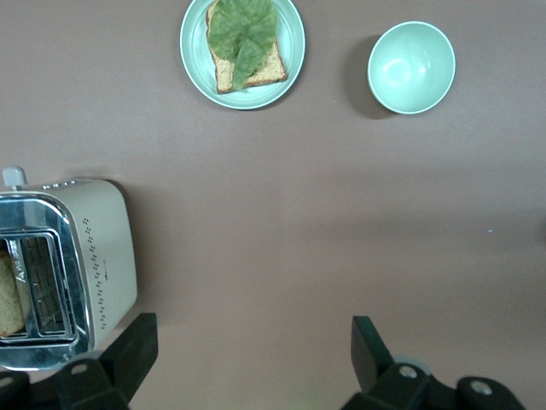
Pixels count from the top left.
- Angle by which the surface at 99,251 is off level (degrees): 89°
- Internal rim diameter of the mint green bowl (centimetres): 12.4 centimeters
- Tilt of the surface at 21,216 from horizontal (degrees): 6°
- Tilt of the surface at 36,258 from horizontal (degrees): 33°
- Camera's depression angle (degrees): 79°
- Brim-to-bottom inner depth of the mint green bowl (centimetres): 4.2 centimeters
